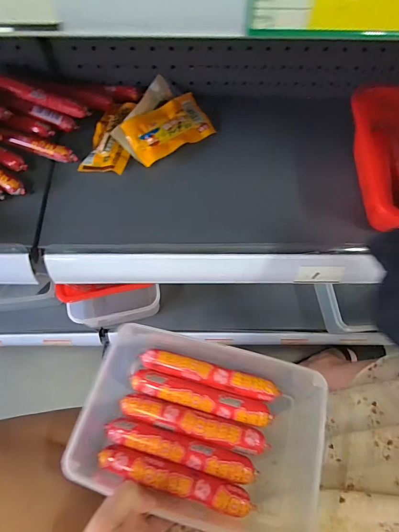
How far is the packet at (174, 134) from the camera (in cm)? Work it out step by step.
Edge pixels: (131, 147), (203, 111)
Real size ~ 10.7 cm
Apparent size = sqrt((203 - 131)**2 + (147 - 111)**2) = 80 px
Focal length ~ 330 px
Depth = focal length * real size / apparent size = 330 * 10.7 / 80 = 44.1 cm
